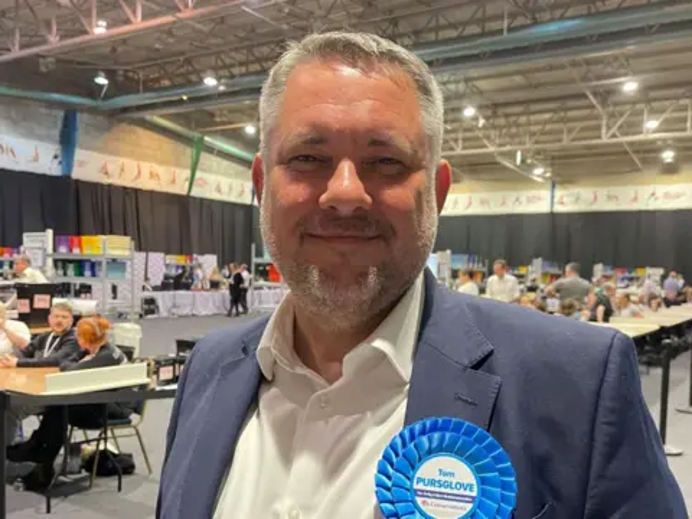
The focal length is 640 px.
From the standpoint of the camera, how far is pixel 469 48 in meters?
9.57

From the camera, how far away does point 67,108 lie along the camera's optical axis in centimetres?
1487

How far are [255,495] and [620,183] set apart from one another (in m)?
21.5

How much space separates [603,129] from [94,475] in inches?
507

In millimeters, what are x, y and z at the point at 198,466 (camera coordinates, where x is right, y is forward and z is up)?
(-231, 1005, -323)

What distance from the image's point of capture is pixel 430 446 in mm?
810

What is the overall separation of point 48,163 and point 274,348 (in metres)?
15.4

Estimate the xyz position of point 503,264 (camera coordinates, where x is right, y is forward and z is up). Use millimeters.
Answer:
(2564, 10475, -82)

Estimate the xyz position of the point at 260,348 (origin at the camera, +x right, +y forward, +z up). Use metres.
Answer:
(-0.14, 1.08, -0.15)

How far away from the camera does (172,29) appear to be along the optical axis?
1191 cm

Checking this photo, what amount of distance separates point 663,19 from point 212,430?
8.71 m

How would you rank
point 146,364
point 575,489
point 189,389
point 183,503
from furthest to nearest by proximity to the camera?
1. point 146,364
2. point 189,389
3. point 183,503
4. point 575,489

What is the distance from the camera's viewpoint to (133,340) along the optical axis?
5223mm

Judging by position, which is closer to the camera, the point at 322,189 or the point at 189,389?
the point at 322,189

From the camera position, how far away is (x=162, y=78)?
15685 mm

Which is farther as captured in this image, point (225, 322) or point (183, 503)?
point (225, 322)

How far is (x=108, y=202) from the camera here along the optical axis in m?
15.9

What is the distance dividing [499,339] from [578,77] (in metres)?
12.7

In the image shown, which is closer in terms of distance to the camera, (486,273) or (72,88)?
(72,88)

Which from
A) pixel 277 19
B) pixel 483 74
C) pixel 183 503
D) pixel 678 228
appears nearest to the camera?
pixel 183 503

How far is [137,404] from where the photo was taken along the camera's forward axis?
4.37 meters

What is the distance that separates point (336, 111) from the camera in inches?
35.3

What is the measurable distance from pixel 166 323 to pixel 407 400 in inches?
493
